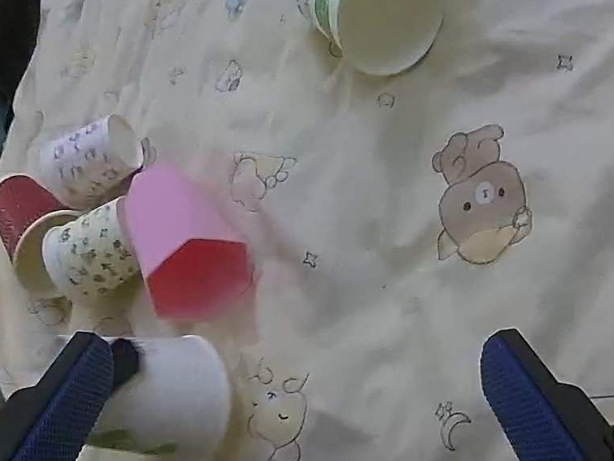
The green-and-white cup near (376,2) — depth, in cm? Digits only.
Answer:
23.8
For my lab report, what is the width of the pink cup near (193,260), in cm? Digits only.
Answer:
5.6
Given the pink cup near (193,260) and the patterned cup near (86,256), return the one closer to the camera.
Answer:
pink cup
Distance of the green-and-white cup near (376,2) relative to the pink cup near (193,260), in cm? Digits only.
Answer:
17.0
